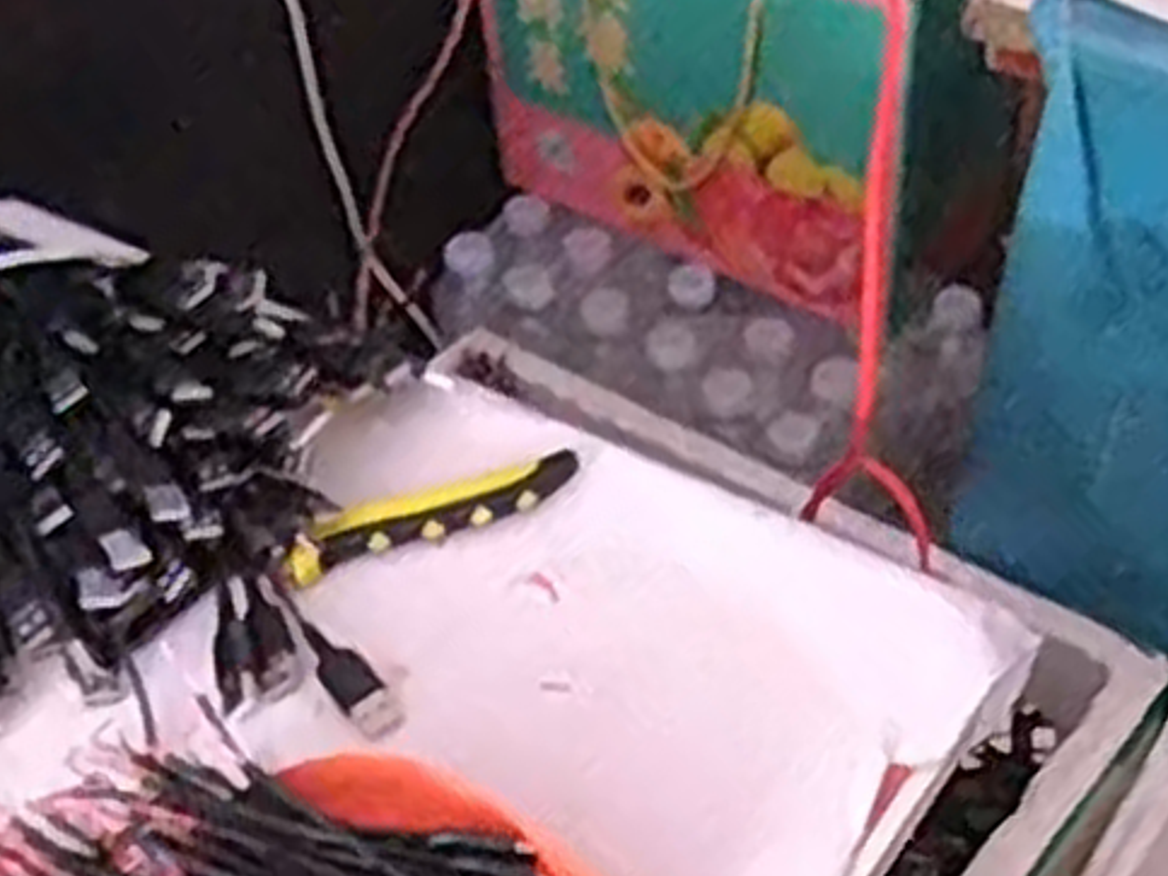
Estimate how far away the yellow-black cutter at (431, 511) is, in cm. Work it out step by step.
Opposite edges: (283, 565), (580, 461)
Physical span across the view ≈ 10.9 cm
Span in pixels = sqrt((580 - 283)^2 + (565 - 461)^2) = 315 px
Focal length ≈ 1720 px
Distance from the camera = focal length * physical span / span in pixels = 1720 * 10.9 / 315 = 59.5 cm
